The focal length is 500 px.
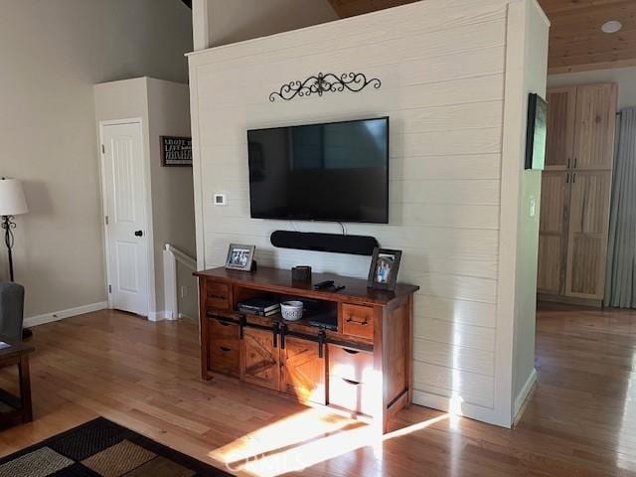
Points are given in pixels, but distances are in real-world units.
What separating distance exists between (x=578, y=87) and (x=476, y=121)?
3135 millimetres

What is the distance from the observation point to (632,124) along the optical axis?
16.6ft

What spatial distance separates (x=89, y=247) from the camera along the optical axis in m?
5.21

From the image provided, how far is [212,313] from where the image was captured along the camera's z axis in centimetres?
341

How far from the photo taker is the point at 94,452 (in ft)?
8.49

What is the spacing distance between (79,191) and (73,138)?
0.53m

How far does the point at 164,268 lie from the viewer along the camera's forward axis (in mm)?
4988

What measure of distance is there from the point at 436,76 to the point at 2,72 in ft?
12.7

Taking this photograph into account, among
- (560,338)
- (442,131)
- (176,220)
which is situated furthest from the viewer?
(176,220)

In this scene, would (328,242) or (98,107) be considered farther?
(98,107)

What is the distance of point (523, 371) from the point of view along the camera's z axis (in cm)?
309

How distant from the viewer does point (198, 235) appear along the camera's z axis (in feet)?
13.1

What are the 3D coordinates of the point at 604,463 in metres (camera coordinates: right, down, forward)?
(1.41, 1.11, 2.46)

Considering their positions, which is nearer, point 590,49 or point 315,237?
point 315,237

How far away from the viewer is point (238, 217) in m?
3.75

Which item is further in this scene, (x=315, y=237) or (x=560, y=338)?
(x=560, y=338)

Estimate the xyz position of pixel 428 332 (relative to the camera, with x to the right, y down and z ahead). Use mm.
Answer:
(666, 565, 3016)

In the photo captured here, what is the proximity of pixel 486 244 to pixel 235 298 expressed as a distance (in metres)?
1.62

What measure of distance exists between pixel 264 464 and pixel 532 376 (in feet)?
6.29

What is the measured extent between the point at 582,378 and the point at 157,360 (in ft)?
10.1

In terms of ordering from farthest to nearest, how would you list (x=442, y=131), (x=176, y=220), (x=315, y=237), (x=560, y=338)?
(x=176, y=220) > (x=560, y=338) > (x=315, y=237) > (x=442, y=131)

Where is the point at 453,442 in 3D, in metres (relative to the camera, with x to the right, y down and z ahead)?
(0.72, 1.08, 2.65)

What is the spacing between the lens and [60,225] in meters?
4.96
